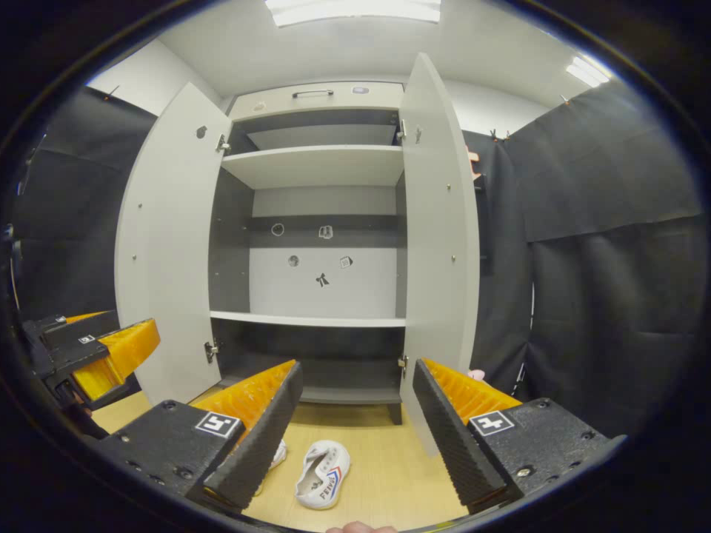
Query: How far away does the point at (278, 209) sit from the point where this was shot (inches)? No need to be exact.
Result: 30 inches.
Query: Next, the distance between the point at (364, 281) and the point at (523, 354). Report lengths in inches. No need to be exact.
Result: 39 inches.
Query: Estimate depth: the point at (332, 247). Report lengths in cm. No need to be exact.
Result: 76 centimeters.
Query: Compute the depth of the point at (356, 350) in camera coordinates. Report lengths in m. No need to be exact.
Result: 0.71 meters.
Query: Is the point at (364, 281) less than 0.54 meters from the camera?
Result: No.
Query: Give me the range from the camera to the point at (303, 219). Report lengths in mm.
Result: 767 millimeters.
